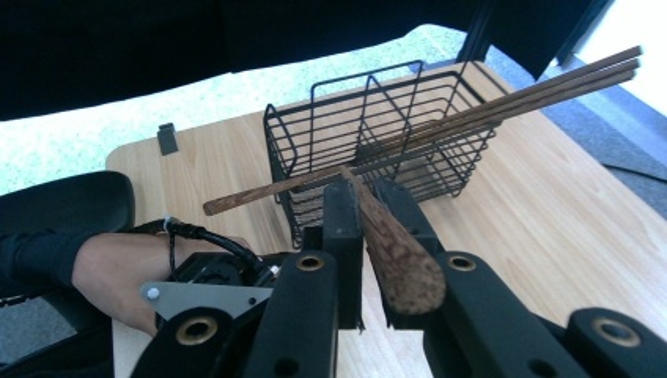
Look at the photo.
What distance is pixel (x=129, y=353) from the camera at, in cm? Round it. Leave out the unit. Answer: 30
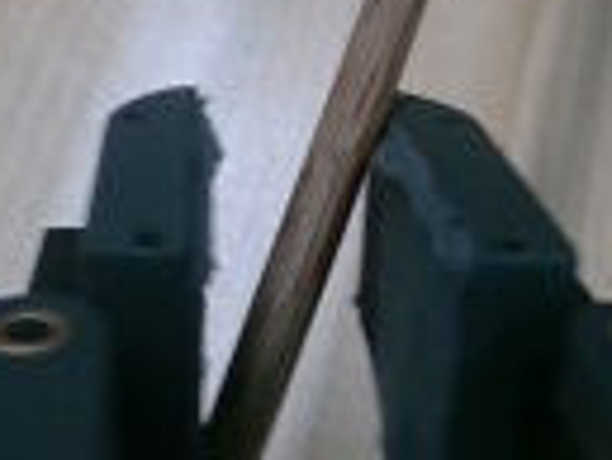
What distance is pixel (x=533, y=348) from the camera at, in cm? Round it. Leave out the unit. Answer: 8
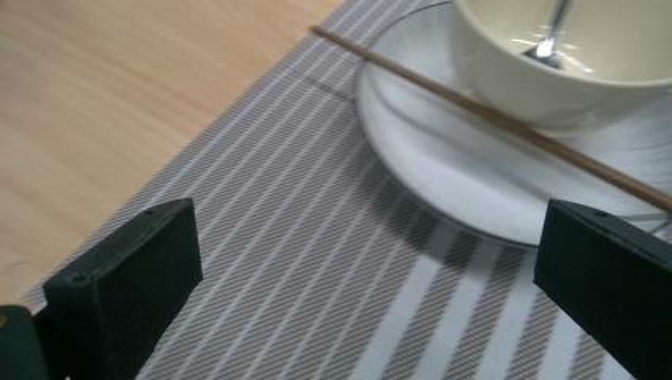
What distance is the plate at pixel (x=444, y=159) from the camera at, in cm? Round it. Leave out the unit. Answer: 20
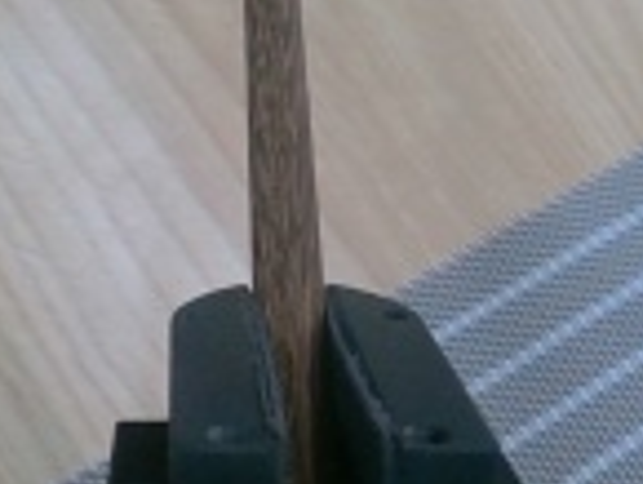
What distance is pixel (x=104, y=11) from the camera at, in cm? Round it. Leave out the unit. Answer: 22
